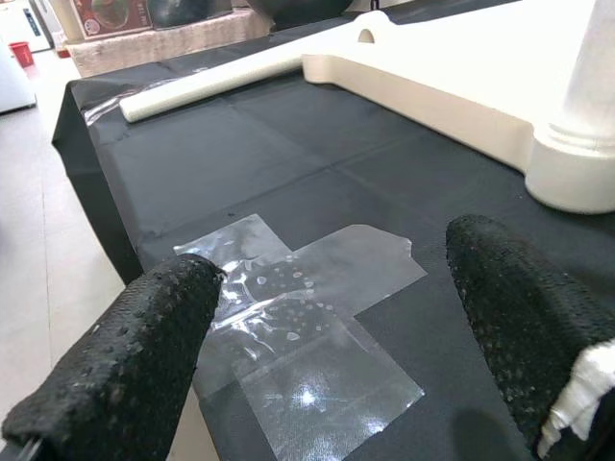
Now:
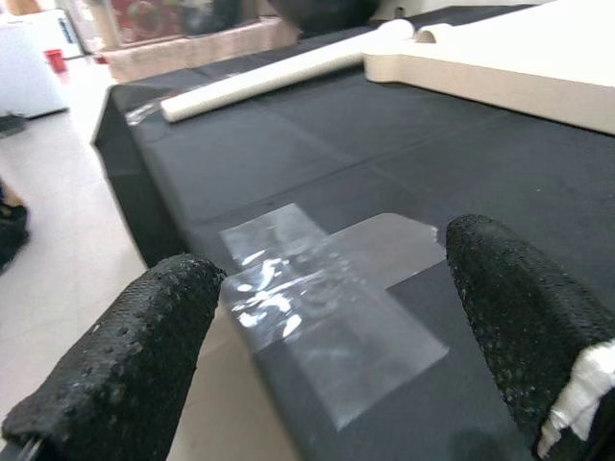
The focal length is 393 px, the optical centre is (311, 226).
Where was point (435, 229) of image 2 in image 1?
[410, 242]
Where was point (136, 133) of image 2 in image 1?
[93, 134]
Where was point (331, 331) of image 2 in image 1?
[291, 370]
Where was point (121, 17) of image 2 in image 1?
[84, 9]
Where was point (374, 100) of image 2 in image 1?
[347, 96]
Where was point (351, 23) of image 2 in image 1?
[326, 15]
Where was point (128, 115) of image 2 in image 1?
[86, 114]
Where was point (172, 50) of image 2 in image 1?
[140, 43]
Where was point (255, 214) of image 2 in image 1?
[214, 227]
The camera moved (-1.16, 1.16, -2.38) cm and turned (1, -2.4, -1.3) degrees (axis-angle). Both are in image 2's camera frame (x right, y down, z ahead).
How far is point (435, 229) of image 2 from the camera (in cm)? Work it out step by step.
In image 1: (410, 242)
Lens distortion: small
Without the rotation = (410, 242) rotated by (-1, 2.4, 1.3) degrees = (427, 252)
Disparity in y = 252 - 229 = 23 px
Pixels from centre = 252 - 226 = 26 px
Depth = (focal length * move down - pixels from centre * move ahead) / disparity = (393 * 1.16 - 26 * (-2.38)) / 23 = (455.88 - (-61.88)) / 23 = 517.76 / 23 = 22.5 cm
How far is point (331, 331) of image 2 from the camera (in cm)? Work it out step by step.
In image 1: (291, 370)
Lens distortion: small
Without the rotation = (291, 370) rotated by (-1, 2.4, 1.3) degrees = (304, 377)
Disparity in y = 377 - 331 = 46 px
Pixels from centre = 377 - 226 = 151 px
Depth = (focal length * move down - pixels from centre * move ahead) / disparity = (393 * 1.16 - 151 * (-2.38)) / 46 = (455.88 - (-359.38)) / 46 = 815.26 / 46 = 17.7 cm
